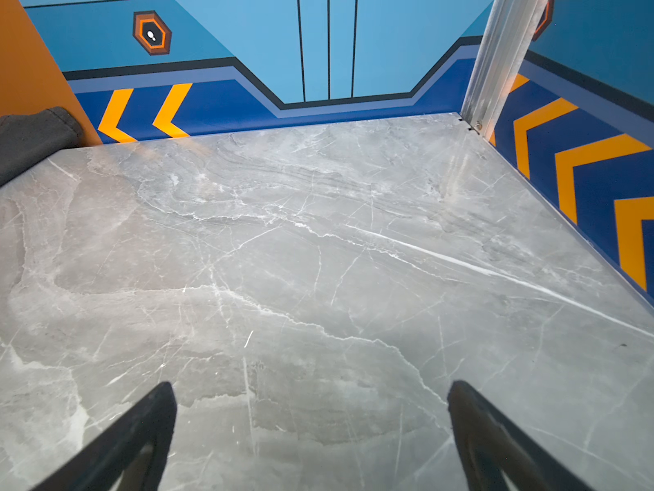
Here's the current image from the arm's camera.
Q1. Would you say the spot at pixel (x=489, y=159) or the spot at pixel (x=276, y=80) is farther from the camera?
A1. the spot at pixel (x=276, y=80)

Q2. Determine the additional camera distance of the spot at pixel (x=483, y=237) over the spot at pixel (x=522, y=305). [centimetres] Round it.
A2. 4 centimeters

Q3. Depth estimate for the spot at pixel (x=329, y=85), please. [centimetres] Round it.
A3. 40 centimeters

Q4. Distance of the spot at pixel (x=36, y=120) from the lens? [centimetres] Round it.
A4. 36 centimeters

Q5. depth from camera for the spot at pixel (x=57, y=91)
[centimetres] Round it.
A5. 36 centimeters

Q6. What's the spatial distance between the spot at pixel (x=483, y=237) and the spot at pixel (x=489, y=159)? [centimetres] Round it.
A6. 13 centimeters

